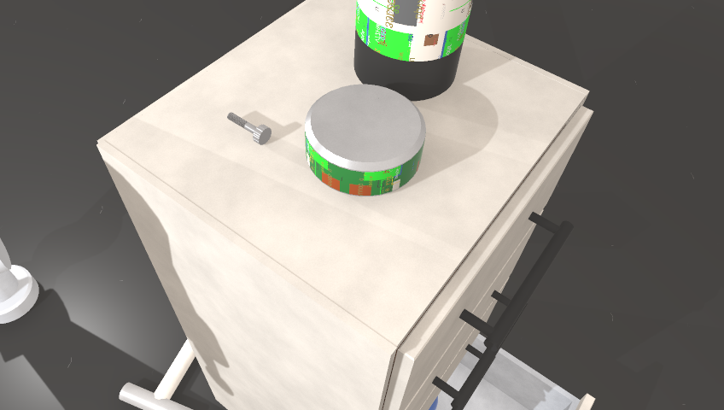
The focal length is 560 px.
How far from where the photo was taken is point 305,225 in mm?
378

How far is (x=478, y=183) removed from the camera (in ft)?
1.339

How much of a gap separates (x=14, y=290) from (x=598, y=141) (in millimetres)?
1160

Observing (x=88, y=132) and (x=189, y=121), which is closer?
(x=189, y=121)

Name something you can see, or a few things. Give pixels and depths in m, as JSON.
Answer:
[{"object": "can", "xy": [364, 139], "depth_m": 0.380}, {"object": "bolt", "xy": [258, 133], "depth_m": 0.410}]

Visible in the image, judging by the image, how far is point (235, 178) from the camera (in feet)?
1.312

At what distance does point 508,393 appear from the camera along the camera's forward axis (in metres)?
0.868

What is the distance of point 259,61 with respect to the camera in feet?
1.571

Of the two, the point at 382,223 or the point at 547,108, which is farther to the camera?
the point at 547,108

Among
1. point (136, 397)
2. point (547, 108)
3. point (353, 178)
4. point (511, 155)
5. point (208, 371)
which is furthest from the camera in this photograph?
point (136, 397)

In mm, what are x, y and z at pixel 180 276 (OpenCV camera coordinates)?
(-163, 64, 507)

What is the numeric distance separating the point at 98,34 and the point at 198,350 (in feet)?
3.315

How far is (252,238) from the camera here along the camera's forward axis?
369mm

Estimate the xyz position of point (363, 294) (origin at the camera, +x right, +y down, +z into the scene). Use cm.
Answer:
(0.1, 5.5, 34.9)

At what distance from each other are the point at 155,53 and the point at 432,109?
108.2 cm

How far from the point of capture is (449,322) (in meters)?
0.385

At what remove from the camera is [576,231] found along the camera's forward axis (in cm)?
108.3

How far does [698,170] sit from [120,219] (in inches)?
46.40
